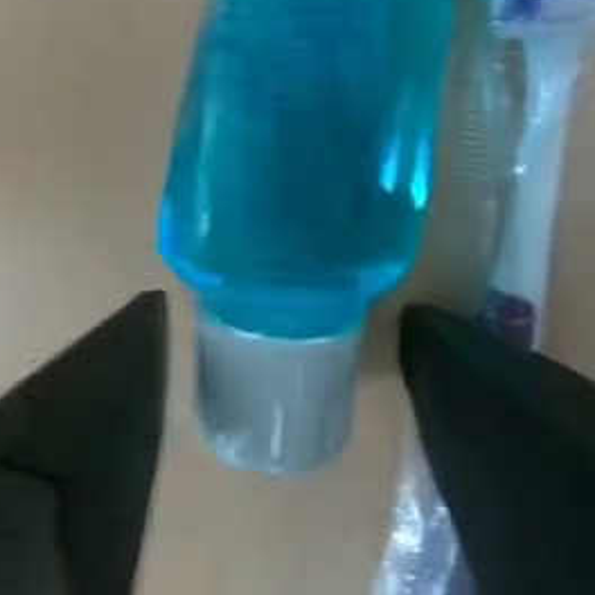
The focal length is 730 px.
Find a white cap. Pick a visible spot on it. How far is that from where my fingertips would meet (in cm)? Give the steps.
Where the fingertips would meet: pixel (290, 326), depth ≈ 11.0 cm
White cap: pixel (273, 382), depth ≈ 8.5 cm
Ahead = object depth - fingertip depth = 8.5 - 11.0 = -2.5 cm
Right of the fingertips ≈ -0.4 cm
Down from the fingertips ≈ 0.2 cm
Total distance = √(ahead² + right² + down²) = √((-2.5)² + (-0.4)² + 0.2²) = 2.5 cm
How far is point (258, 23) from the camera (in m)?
0.078
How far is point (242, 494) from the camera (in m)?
0.114
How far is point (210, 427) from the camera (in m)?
0.090
